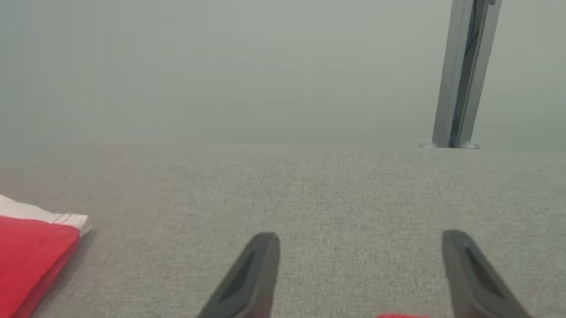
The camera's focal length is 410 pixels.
pixel (375, 102) depth value:
68.0 cm
more remote of pixel (559, 48) and pixel (333, 219):
Pixel (559, 48)
pixel (316, 56) depth beyond pixel (415, 216):
37.9 cm
pixel (224, 236) z-depth:
28.6 cm
pixel (9, 166) z-depth:
44.5 cm
line length pixel (333, 219) to pixel (316, 56):
42.6 cm
Euclidean distance pixel (224, 236) to pixel (415, 216):
13.6 cm
